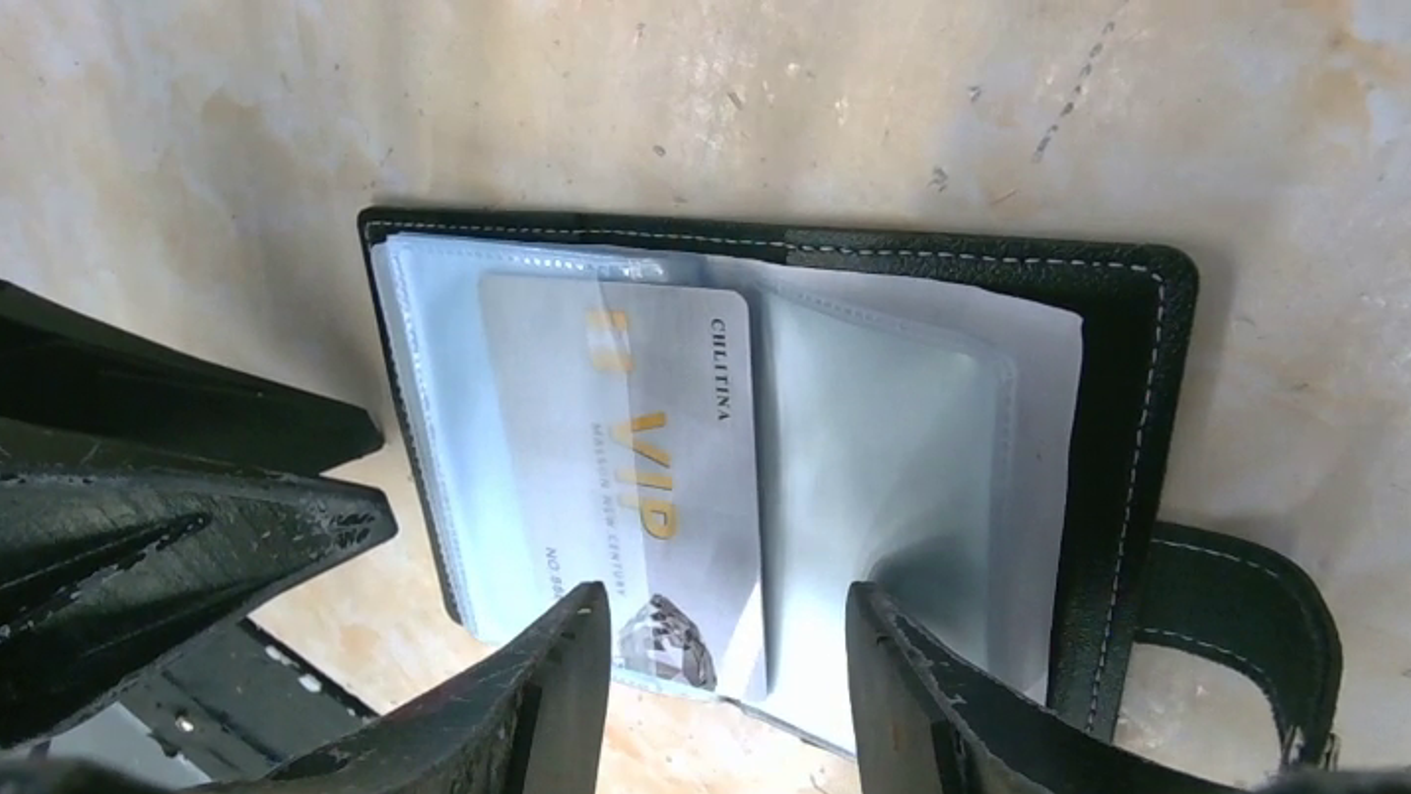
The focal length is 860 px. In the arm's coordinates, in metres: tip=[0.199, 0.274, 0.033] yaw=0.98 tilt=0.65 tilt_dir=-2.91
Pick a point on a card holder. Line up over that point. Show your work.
Card holder: at (1124, 284)
Spot straight below the gripper: (758, 567)
Error right in the image ≈ 0.053 m
Error up in the image ≈ 0.057 m
Image right, in the arm's axes = (cos(yaw), sin(yaw)) = (cos(0.98), sin(0.98)) = (0.557, 0.830)
Image up, in the arm's axes = (-sin(yaw), cos(yaw)) = (-0.830, 0.557)
Move = error right × image right + error up × image up = 0.053 × (0.557, 0.830) + 0.057 × (-0.830, 0.557) = (-0.018, 0.076) m
New position = tip + move = (0.199, 0.274) + (-0.018, 0.076) = (0.181, 0.350) m
Length of the move = √((-0.018)² + 0.076²) = 0.078 m
Lined up to begin with (within 0.02 m)? 0.078 ≥ 0.02, so no
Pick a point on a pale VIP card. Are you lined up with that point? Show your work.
Pale VIP card: at (619, 355)
Spot straight below the gripper: (758, 567)
Error right in the image ≈ -0.026 m
Error up in the image ≈ 0.037 m
Image right, in the arm's axes = (cos(yaw), sin(yaw)) = (cos(0.98), sin(0.98)) = (0.557, 0.830)
Image up, in the arm's axes = (-sin(yaw), cos(yaw)) = (-0.830, 0.557)
Move = error right × image right + error up × image up = -0.026 × (0.557, 0.830) + 0.037 × (-0.830, 0.557) = (-0.045, -0.001) m
New position = tip + move = (0.199, 0.274) + (-0.045, -0.001) = (0.154, 0.273) m
Length of the move = √((-0.045)² + (-0.001)²) = 0.045 m
Lined up (within 0.02 m)? 0.045 ≥ 0.02, so no
